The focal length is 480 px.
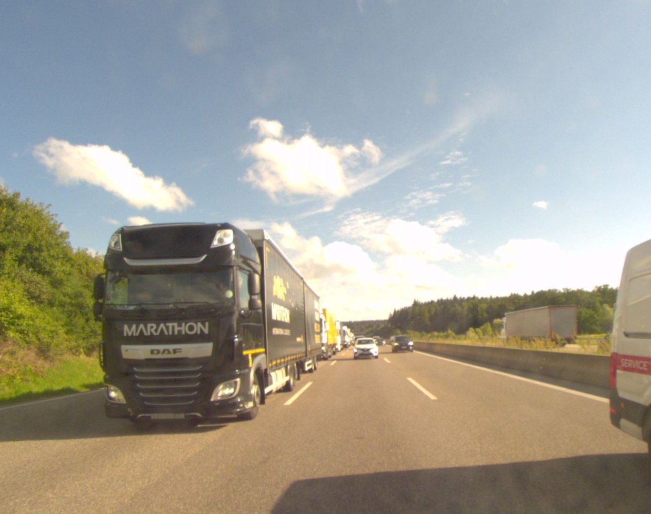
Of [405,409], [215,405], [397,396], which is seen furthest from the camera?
[397,396]

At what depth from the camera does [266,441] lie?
7.66 metres

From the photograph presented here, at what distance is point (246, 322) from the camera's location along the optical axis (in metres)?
8.86

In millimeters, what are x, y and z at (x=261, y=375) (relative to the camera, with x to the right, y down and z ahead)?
(-1274, 2433, 9648)

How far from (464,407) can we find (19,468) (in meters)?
8.24

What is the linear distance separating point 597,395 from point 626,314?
106cm

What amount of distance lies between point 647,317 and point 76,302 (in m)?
30.7

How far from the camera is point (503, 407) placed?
999 centimetres

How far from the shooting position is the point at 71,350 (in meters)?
26.4

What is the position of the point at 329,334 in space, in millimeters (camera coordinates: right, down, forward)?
(477, 6088, 37042)

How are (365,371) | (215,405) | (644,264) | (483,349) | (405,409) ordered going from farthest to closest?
(483,349)
(365,371)
(405,409)
(215,405)
(644,264)

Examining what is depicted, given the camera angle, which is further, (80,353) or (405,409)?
(80,353)

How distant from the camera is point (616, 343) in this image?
518 centimetres

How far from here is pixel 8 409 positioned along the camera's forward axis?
14.0m

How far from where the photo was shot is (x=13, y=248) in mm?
28459

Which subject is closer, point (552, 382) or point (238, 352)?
point (238, 352)

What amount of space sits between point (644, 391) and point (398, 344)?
1644 inches

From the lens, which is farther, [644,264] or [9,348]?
[9,348]

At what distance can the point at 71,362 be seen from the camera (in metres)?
25.2

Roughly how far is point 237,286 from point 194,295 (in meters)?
2.24

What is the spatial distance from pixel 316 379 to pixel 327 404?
303 inches

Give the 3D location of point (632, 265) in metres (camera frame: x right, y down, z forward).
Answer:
(3.45, 0.09, 5.18)

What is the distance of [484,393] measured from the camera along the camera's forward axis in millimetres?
12397
